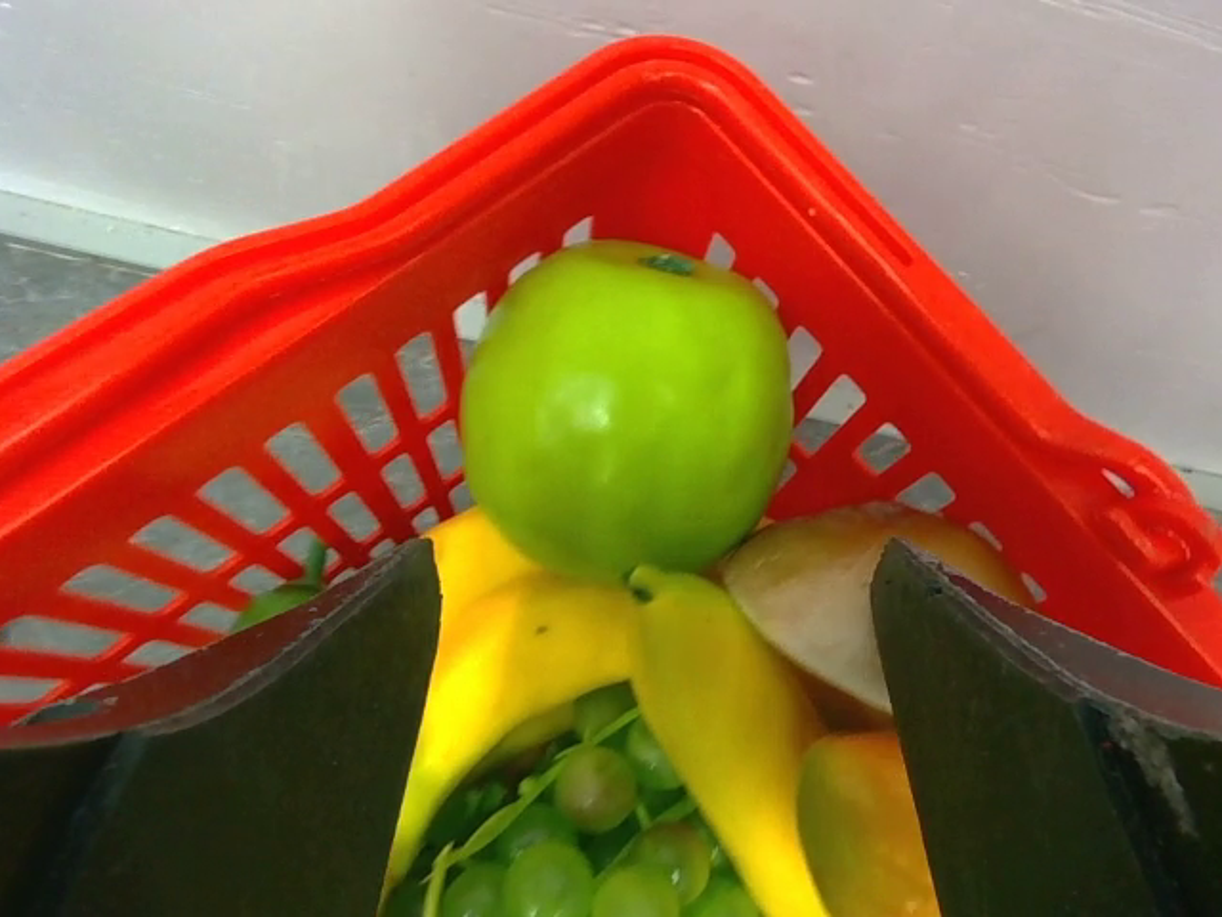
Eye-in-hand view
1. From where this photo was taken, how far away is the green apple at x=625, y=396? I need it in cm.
The camera is 16.3 centimeters from the green apple at x=625, y=396.
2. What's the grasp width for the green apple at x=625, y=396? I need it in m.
0.072 meters wide.
